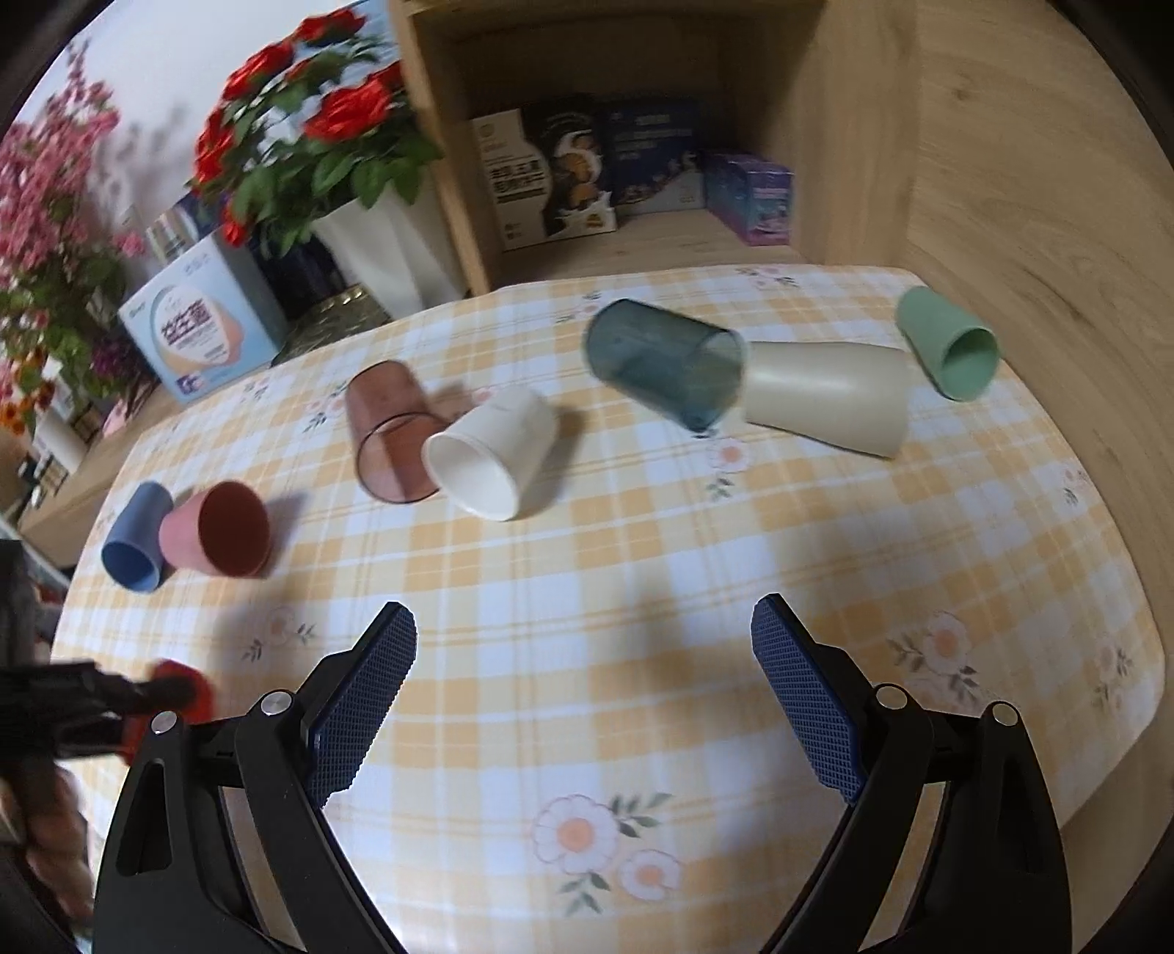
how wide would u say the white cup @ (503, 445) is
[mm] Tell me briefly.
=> Approximately 55 mm.
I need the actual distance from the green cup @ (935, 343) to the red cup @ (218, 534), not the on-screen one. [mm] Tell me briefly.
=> Best guess: 558 mm.
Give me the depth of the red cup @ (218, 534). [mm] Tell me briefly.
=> Somewhere near 245 mm.
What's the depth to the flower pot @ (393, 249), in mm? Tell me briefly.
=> Depth: 414 mm.
